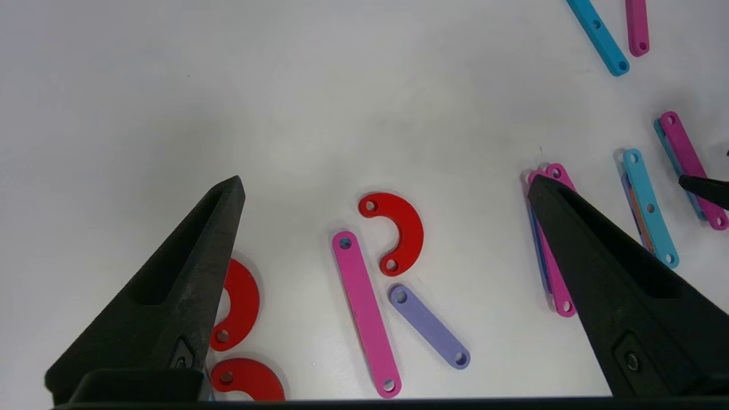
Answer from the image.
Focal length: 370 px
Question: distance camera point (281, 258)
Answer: roughly 28.3 cm

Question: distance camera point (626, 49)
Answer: roughly 38.3 cm

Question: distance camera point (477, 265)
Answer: roughly 31.5 cm

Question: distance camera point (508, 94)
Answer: roughly 34.5 cm

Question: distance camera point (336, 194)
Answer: roughly 29.8 cm

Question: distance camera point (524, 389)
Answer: roughly 30.8 cm

